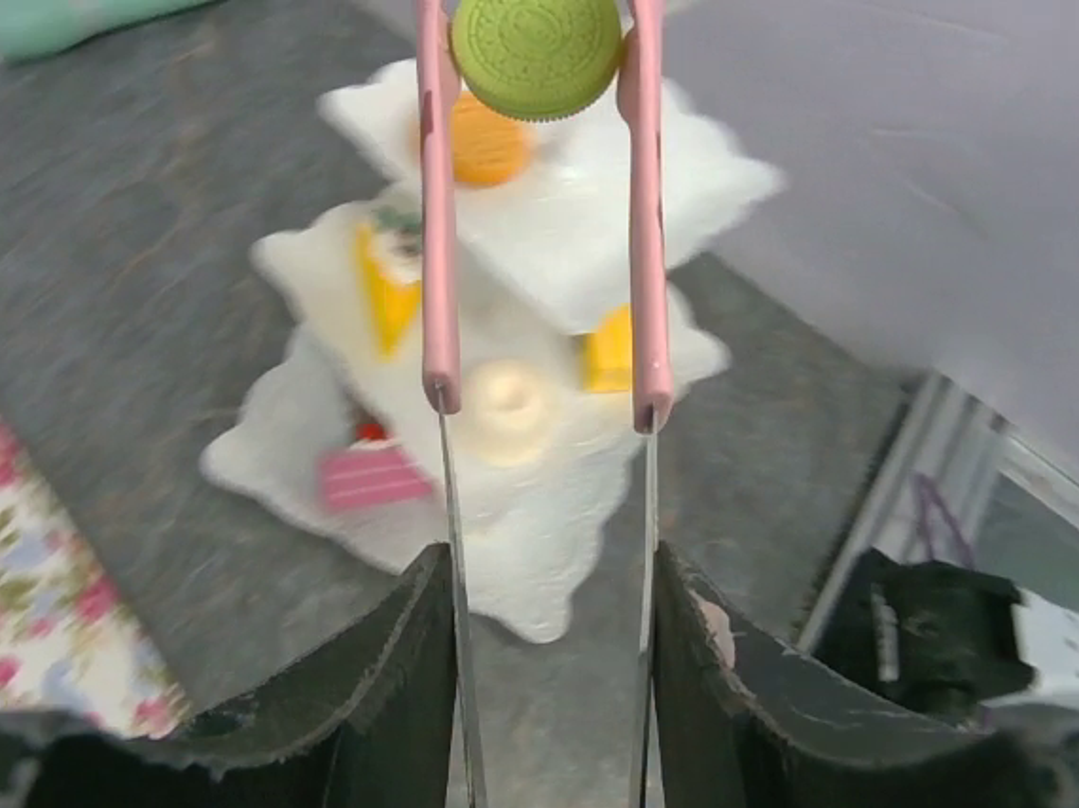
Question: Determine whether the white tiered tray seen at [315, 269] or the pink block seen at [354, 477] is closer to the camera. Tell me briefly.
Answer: The white tiered tray, it seems.

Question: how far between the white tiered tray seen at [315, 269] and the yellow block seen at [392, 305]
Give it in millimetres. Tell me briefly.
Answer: Looks like 49 millimeters.

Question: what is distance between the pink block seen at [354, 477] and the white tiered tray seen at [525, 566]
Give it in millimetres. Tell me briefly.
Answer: Best guess: 124 millimeters.

